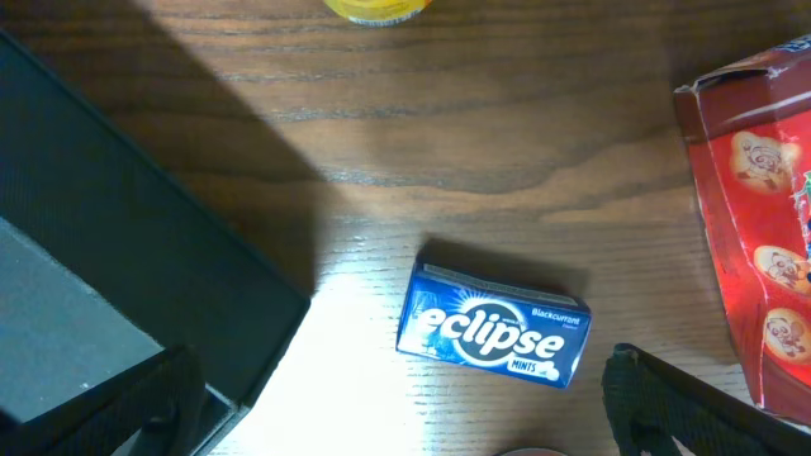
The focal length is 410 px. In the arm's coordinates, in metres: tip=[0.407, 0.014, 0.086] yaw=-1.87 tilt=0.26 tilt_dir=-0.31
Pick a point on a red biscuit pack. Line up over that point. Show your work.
Red biscuit pack: at (744, 105)
Where the gripper would land: (402, 266)
Offset right in the picture ≈ 0.114 m
Offset up in the picture ≈ 0.067 m
Picture right, in the arm's axes = (cos(yaw), sin(yaw)) = (cos(-1.87), sin(-1.87)) = (-0.295, -0.956)
Picture up, in the arm's axes = (-sin(yaw), cos(yaw)) = (0.956, -0.295)
Move = offset right · picture right + offset up · picture up = 0.114 · (-0.295, -0.956) + 0.067 · (0.956, -0.295) = (0.030, -0.129) m
Goal = tip + move = (0.407, 0.014) + (0.030, -0.129) = (0.437, -0.115) m
Distance to move = √(0.030² + (-0.129)²) = 0.132 m
Lined up to begin with (within 0.02 m)? 0.132 ≥ 0.02, so no
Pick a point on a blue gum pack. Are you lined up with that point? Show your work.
Blue gum pack: at (479, 323)
Where the gripper would land: (402, 266)
Offset right in the picture ≈ 0.032 m
Offset up in the picture ≈ -0.018 m
Picture right, in the arm's axes = (cos(yaw), sin(yaw)) = (cos(-1.87), sin(-1.87)) = (-0.295, -0.956)
Picture up, in the arm's axes = (-sin(yaw), cos(yaw)) = (0.956, -0.295)
Move = offset right · picture right + offset up · picture up = 0.032 · (-0.295, -0.956) + (-0.018) · (0.956, -0.295) = (-0.027, -0.025) m
Goal = tip + move = (0.407, 0.014) + (-0.027, -0.025) = (0.380, -0.011) m
Distance to move = √((-0.027)² + (-0.025)²) = 0.037 m
Lined up (within 0.02 m)? 0.037 ≥ 0.02, so no
